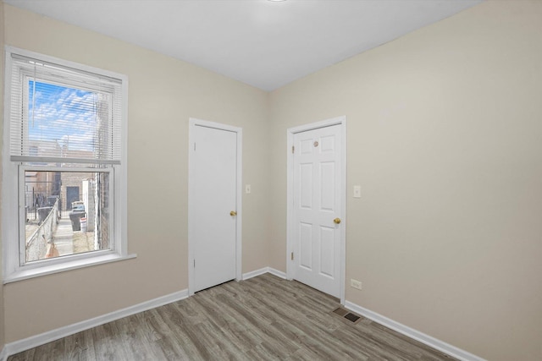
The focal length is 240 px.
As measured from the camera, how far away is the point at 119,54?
2.33m

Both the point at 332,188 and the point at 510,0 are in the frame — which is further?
the point at 332,188

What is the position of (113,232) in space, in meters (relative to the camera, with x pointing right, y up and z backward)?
(-1.60, -0.53, -2.40)

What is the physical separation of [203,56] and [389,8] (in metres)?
1.85

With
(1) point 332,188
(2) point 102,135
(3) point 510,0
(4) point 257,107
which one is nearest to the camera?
(3) point 510,0

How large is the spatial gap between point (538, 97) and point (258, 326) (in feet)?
9.17

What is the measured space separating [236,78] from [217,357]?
10.1 ft

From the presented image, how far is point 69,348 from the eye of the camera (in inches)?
74.7

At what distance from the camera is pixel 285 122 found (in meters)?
3.36

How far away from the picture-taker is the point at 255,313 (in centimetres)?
246

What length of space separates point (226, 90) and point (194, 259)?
2.20m

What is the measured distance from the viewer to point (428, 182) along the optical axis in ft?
6.73

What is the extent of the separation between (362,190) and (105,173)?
2637 millimetres

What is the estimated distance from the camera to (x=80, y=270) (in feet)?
6.95

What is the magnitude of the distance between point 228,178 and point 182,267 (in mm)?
1220

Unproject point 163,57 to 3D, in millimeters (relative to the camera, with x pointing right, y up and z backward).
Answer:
(-1181, 1363, -2600)

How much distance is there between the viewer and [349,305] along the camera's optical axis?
2.56 m

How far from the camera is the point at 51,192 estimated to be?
2.08m

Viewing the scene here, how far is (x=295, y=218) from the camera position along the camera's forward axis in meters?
3.26

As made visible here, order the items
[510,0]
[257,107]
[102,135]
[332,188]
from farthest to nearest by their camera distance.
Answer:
[257,107] → [332,188] → [102,135] → [510,0]

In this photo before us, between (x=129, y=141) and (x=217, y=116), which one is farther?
(x=217, y=116)

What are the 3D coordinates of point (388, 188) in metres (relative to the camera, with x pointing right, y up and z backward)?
(1.15, -0.08, -2.31)

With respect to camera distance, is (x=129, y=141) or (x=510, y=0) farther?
(x=129, y=141)
